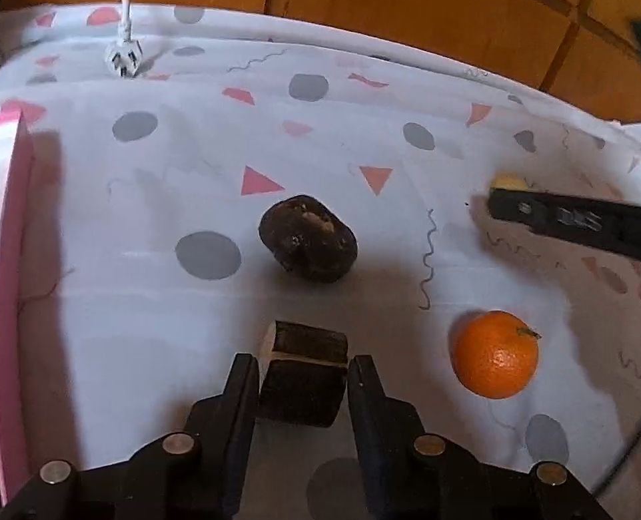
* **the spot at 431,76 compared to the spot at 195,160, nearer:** spot at 195,160
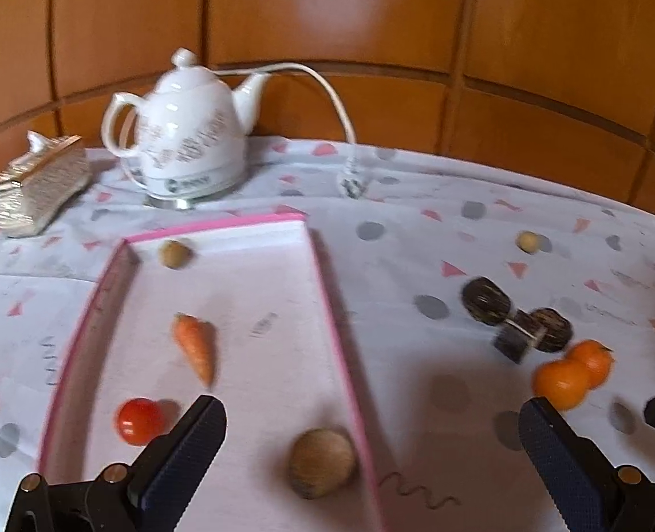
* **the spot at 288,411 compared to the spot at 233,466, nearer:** spot at 233,466
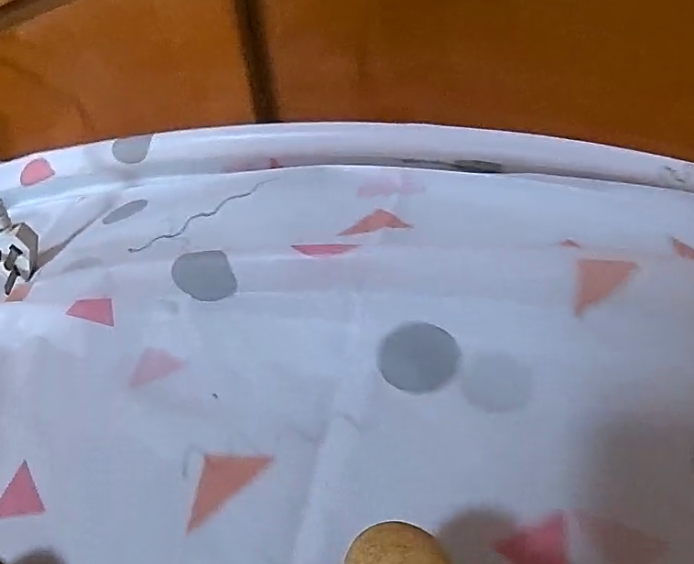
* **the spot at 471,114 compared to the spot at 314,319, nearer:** spot at 314,319
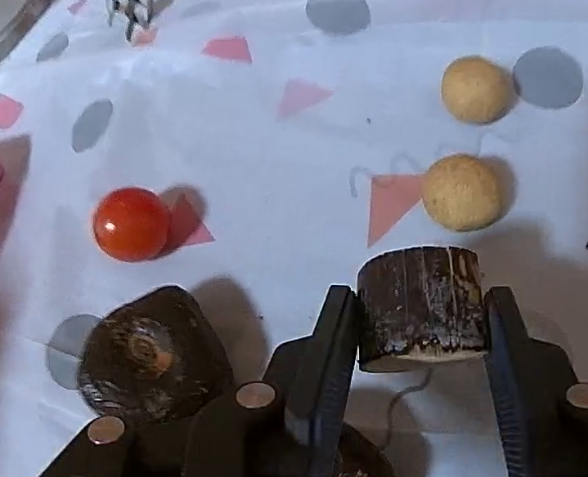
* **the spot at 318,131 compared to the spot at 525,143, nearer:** spot at 525,143
